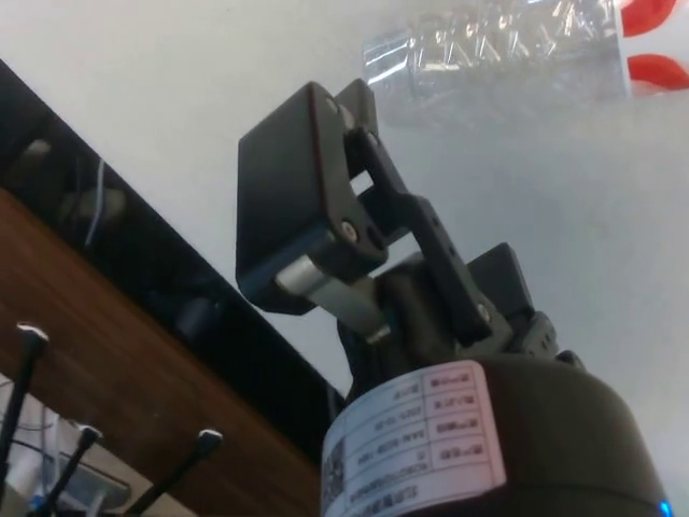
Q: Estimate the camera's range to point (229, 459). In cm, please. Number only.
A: 92.8
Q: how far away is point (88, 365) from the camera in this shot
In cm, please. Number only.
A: 84.6
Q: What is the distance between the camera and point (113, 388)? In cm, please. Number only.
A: 87.6
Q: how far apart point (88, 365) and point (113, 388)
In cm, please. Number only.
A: 5.0
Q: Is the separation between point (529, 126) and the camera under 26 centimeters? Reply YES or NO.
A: NO
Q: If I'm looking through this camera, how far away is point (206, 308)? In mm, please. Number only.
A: 681
